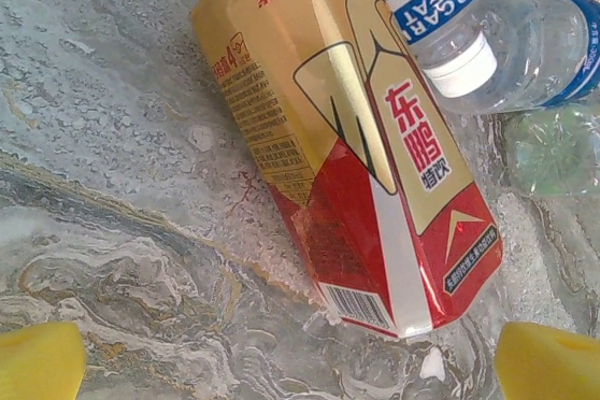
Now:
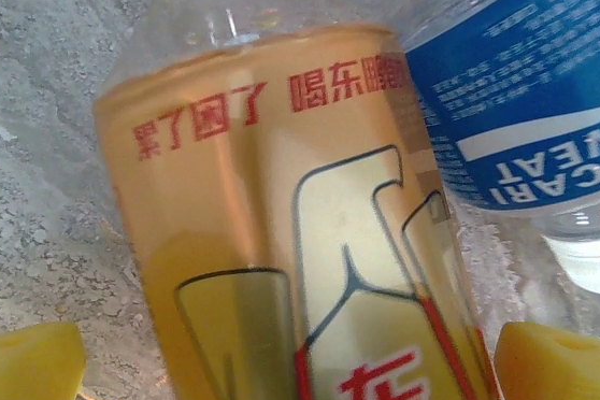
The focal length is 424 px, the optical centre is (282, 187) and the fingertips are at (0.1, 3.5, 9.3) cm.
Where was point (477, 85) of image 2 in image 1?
out of view
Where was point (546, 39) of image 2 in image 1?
out of view
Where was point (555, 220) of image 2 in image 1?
[430, 51]
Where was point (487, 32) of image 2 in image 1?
out of view
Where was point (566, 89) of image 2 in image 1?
out of view
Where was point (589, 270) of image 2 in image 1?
[447, 83]
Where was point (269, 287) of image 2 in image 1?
[345, 51]
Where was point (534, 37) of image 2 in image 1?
out of view
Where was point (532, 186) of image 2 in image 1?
[423, 21]
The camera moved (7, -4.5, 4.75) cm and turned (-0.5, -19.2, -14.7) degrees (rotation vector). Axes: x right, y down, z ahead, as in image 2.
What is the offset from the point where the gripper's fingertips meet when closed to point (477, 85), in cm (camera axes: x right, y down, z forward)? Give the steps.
Same point in image 1: out of view, so can't triangulate
Depth by eye ≈ 8.7 cm
Right of the camera = (x − centre x) × depth / focal length = (477 − 282) × 8.7 / 424 = 4.0 cm
Down from the camera = (y − centre y) × depth / focal length = (85 − 187) × 8.7 / 424 = -2.1 cm
From the fingertips = (right, down, depth) − fingertips = (4.0, -2.1, 8.7) − (0.1, 3.5, 9.3) = (3.9, -5.6, -0.6) cm
Between the fingers? no
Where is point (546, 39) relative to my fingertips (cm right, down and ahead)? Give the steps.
Same point in image 1: out of view, so can't triangulate
Depth by eye ≈ 7.8 cm
Right of the camera = (x − centre x) × depth / focal length = (546 − 282) × 7.8 / 424 = 4.9 cm
Down from the camera = (y − centre y) × depth / focal length = (39 − 187) × 7.8 / 424 = -2.7 cm
From the fingertips = (right, down, depth) − fingertips = (4.9, -2.7, 7.8) − (0.1, 3.5, 9.3) = (4.8, -6.2, -1.5) cm
Between the fingers? no
